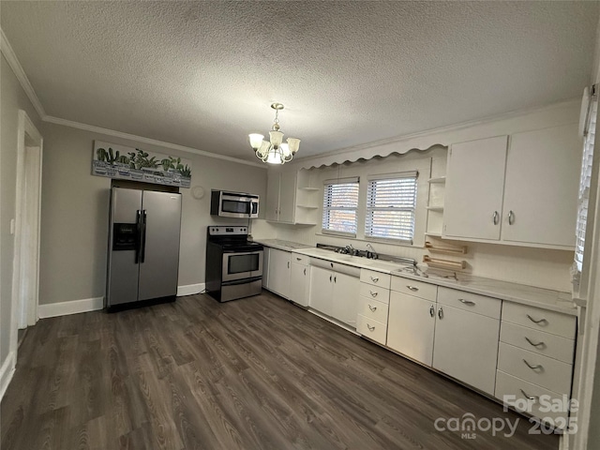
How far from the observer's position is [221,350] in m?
2.58

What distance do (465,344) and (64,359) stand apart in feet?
12.0

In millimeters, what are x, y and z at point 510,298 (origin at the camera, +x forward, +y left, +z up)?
(1922, -1664, -582)

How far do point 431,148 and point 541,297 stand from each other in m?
1.86

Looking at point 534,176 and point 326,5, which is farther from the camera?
point 534,176

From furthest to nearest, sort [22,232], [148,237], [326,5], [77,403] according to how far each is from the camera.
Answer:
1. [148,237]
2. [22,232]
3. [77,403]
4. [326,5]

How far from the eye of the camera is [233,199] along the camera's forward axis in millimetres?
4348

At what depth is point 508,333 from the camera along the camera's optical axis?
6.37 ft

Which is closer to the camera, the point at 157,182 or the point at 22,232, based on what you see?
the point at 22,232

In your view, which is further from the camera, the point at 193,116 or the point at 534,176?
the point at 193,116

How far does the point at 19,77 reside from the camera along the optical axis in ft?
6.33

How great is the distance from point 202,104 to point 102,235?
247cm

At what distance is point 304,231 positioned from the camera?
188 inches

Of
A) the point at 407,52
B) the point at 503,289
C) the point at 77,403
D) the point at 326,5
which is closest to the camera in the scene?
the point at 326,5

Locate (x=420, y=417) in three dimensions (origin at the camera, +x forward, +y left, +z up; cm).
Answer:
(183, -91, -145)

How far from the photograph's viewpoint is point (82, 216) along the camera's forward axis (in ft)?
10.7

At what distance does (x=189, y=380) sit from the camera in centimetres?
210

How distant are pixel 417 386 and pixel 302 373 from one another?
1038 mm

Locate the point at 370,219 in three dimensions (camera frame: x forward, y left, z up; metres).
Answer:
(3.67, -1.07, 0.08)

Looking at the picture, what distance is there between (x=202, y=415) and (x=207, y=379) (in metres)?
0.40

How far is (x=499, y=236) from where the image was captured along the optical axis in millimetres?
2225

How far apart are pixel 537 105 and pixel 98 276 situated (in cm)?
524

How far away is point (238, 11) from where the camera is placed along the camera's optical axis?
4.10 feet
